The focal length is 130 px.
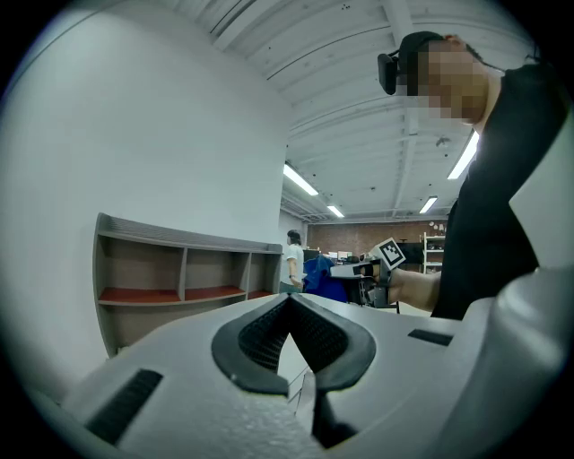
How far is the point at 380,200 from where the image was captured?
3.488 m

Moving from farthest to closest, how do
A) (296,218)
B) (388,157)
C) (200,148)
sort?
1. (296,218)
2. (388,157)
3. (200,148)

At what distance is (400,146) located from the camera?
160.2 cm

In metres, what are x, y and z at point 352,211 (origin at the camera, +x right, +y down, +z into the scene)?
(2.199, -0.565, 4.291)

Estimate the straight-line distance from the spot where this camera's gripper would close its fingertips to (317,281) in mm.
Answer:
208

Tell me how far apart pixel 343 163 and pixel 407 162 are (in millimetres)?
1144

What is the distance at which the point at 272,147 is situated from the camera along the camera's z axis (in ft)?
3.410

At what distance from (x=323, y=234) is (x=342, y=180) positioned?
8.316ft

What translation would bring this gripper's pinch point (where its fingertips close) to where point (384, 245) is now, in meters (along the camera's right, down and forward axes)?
(0.228, -0.011, 0.179)

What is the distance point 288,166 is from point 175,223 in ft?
5.416

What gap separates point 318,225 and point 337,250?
120.4 cm

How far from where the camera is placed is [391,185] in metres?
2.679

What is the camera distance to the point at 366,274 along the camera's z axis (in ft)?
0.920

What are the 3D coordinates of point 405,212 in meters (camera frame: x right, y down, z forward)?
(4.005, -0.507, 3.726)

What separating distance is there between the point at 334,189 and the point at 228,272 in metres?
3.322

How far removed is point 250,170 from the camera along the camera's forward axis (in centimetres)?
86.0

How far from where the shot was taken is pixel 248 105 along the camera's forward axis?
0.820 meters

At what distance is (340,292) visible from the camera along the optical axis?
29.1 centimetres

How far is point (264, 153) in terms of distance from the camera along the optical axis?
0.963 meters

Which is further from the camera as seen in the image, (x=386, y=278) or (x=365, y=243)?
(x=365, y=243)

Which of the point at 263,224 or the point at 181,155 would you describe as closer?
the point at 181,155

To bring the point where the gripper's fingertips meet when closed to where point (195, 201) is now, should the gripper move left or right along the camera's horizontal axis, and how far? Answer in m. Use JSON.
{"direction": "left", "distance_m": 0.455}

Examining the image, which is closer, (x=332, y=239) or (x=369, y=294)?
(x=369, y=294)

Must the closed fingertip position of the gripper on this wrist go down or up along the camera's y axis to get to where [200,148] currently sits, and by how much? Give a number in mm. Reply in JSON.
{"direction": "up", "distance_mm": 472}

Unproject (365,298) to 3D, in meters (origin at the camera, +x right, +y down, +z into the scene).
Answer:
(0.186, 0.171, 0.276)

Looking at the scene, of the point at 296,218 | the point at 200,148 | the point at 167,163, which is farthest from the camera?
the point at 296,218

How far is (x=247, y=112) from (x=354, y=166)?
2.238 metres
